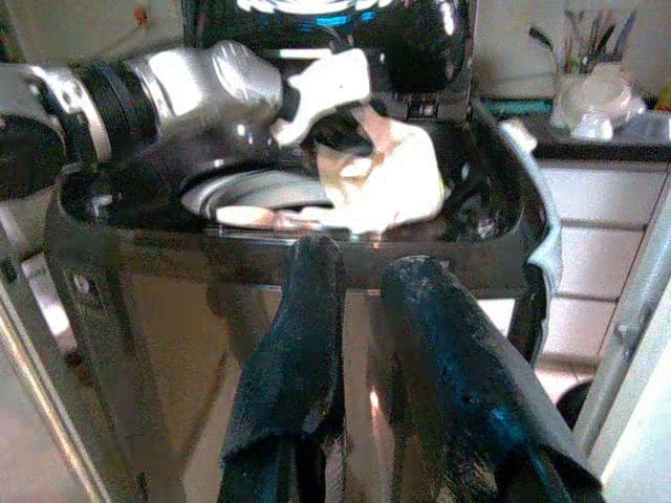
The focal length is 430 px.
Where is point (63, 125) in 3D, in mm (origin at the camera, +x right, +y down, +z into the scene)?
(-171, -77, 266)

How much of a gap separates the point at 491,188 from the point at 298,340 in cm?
42.2

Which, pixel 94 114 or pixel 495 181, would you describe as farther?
pixel 495 181

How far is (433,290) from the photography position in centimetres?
8.1

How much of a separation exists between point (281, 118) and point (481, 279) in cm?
22.2

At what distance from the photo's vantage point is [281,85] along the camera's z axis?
1.202 ft

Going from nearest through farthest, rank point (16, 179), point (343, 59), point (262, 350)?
point (262, 350) → point (16, 179) → point (343, 59)

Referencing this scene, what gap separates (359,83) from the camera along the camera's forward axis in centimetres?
35.9

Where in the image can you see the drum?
(253, 194)

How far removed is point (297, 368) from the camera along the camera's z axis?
6.2 centimetres

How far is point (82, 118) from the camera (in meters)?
0.273

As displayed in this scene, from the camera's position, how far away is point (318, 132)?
42.6 cm

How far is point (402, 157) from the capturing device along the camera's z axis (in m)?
0.422

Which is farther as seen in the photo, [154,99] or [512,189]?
[512,189]

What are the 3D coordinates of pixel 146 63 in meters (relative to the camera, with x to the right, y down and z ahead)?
(-0.133, -0.129, 0.297)

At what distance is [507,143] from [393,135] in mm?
137

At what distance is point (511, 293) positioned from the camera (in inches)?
12.99

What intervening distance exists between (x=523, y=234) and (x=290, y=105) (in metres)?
0.225
